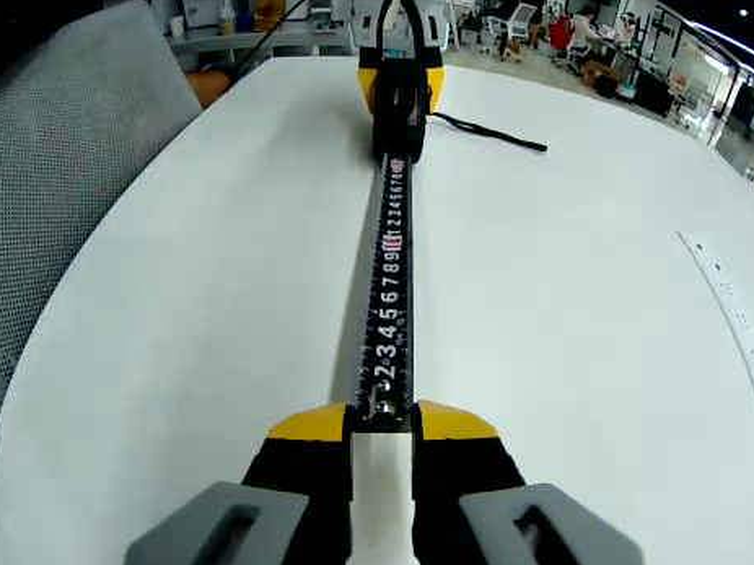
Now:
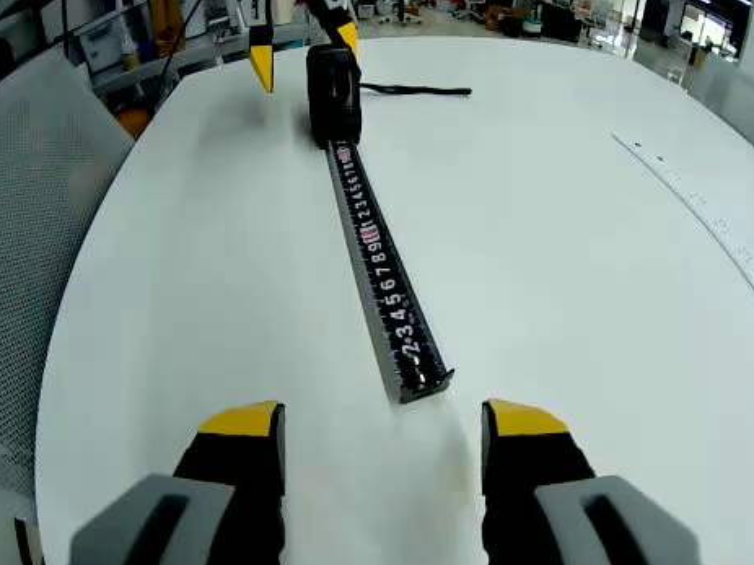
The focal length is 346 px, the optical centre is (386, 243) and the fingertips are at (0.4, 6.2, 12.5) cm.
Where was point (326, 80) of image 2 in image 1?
[392, 86]
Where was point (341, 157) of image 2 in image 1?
[392, 166]
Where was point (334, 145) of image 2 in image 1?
[390, 156]
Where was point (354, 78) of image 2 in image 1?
[421, 95]
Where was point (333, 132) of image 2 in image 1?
[392, 145]
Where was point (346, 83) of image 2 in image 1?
[411, 95]
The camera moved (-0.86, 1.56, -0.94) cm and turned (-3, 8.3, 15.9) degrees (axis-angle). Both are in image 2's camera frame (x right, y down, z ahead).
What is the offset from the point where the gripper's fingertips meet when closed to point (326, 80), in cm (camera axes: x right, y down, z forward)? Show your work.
Same point in image 1: (392, 86)
Lens distortion: too large to triangulate
Estimated depth ≈ 26.1 cm
Right of the camera ≈ -5.0 cm
Down from the camera ≈ -13.5 cm
From the fingertips = (right, down, depth) − fingertips = (-5.0, -13.5, 26.1) − (0.4, 6.2, 12.5) = (-5.4, -19.7, 13.6) cm
Between the fingers? no
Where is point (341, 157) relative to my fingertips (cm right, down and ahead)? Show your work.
Same point in image 1: (392, 166)
Lens distortion: too large to triangulate
Estimated depth ≈ 27.3 cm
Right of the camera ≈ -3.7 cm
Down from the camera ≈ -7.0 cm
From the fingertips = (right, down, depth) − fingertips = (-3.7, -7.0, 27.3) − (0.4, 6.2, 12.5) = (-4.1, -13.2, 14.8) cm
Between the fingers? no
